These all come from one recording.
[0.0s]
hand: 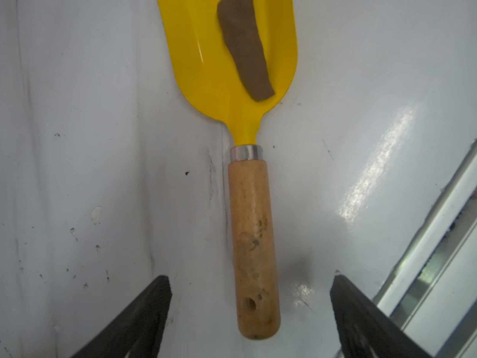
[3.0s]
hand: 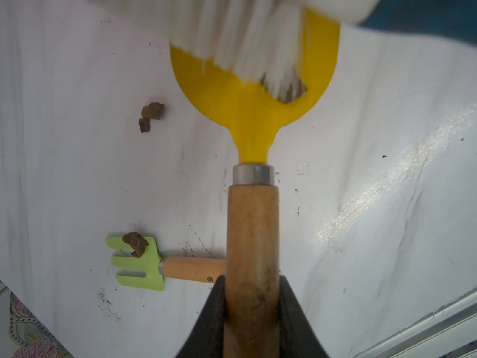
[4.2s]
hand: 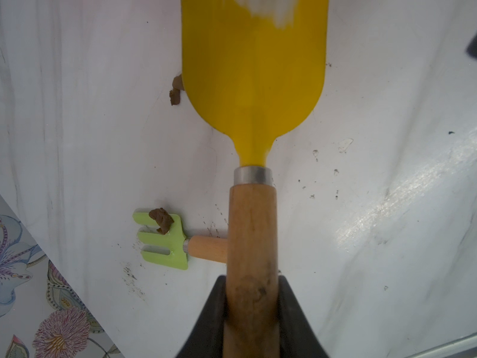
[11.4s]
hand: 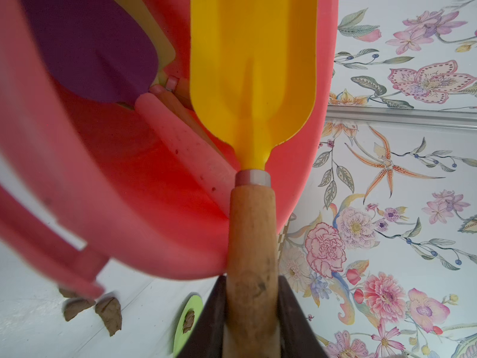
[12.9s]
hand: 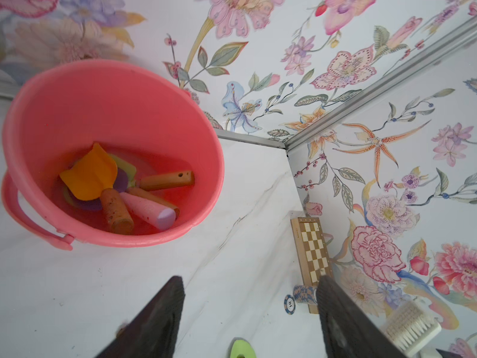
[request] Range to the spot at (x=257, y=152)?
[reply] Around 63.8 cm.
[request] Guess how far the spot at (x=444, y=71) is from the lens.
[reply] 46.6 cm or so.
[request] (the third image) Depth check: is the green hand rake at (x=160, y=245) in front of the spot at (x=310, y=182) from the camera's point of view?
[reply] No.
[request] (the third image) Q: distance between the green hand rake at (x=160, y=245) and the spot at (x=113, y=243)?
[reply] approx 10.8 cm
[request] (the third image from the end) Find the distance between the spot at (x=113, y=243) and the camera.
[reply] The depth is 32.9 cm.
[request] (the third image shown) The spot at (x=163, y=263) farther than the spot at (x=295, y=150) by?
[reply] The spot at (x=163, y=263) sits 9.9 cm further back.
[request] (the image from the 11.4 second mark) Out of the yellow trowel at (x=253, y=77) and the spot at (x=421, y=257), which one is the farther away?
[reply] The spot at (x=421, y=257) lies farther out.
